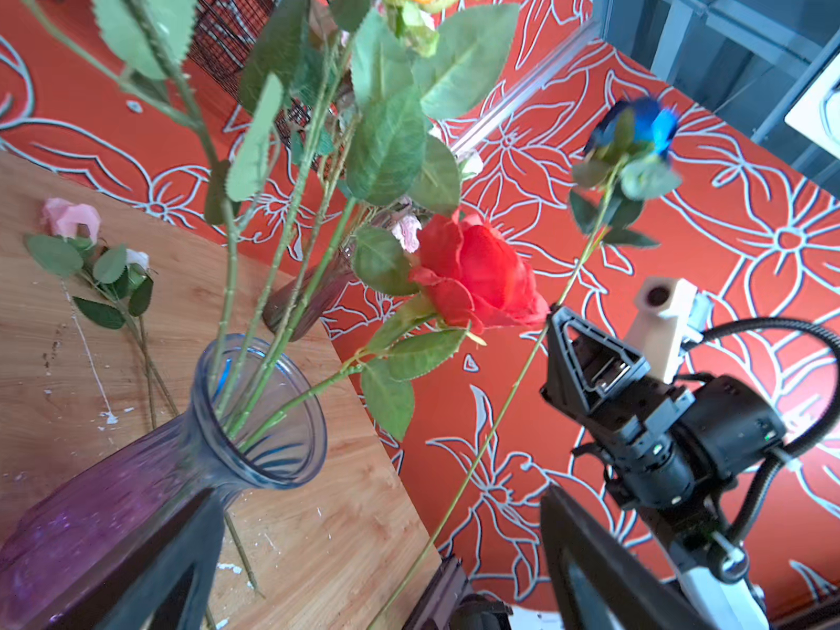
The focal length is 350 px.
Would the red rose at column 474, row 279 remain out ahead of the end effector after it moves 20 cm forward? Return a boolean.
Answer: false
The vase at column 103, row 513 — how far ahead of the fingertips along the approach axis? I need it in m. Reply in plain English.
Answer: To be level with the vase at column 103, row 513, the gripper must still advance 0.081 m.
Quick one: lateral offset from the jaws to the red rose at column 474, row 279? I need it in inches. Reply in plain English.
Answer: To be in line with the red rose at column 474, row 279, the fingertips should slide 2.0 in to the right.
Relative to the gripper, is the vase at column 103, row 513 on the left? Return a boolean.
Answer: true
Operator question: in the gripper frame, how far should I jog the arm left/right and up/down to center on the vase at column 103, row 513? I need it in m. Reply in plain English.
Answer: To line the gripper up with the vase at column 103, row 513 in its own frame, it should move 0.168 m to the left and 0.118 m down.
